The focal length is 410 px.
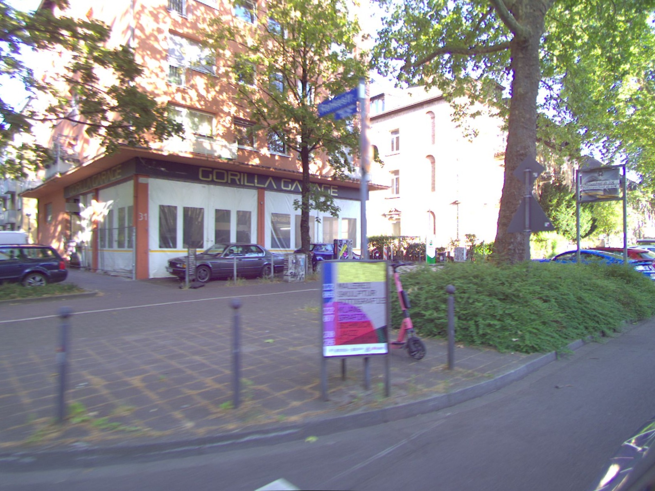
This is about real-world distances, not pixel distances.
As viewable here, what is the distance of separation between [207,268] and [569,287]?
36.8ft

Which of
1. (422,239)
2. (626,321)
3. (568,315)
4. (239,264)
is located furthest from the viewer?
(422,239)

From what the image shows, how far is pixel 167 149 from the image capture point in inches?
585

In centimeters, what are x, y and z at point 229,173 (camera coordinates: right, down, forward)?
(-435, -306, 1775)

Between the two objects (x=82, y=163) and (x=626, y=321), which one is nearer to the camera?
(x=626, y=321)

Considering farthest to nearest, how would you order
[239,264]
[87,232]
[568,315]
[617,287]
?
[87,232] → [239,264] → [617,287] → [568,315]

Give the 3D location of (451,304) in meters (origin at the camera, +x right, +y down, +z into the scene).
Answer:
(1.97, 0.91, 6.60)

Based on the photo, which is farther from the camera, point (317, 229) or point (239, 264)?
point (317, 229)

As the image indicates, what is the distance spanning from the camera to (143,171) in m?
15.1

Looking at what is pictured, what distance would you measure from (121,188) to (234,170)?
477 cm

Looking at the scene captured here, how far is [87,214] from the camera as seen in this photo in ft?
66.8

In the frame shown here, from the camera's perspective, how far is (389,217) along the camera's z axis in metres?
36.8

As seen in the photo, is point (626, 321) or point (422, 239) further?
point (422, 239)

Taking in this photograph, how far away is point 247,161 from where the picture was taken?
18275 millimetres

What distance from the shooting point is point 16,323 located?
7340mm

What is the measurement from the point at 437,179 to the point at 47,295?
2875 centimetres

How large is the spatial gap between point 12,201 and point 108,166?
2788 cm

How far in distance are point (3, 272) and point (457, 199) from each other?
28.7 m

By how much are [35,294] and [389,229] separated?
97.7 feet

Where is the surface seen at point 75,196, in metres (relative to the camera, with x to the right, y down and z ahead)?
(-14.44, -2.68, 22.66)

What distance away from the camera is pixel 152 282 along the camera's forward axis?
14.2 m

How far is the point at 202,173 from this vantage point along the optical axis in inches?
660

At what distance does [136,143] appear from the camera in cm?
1297
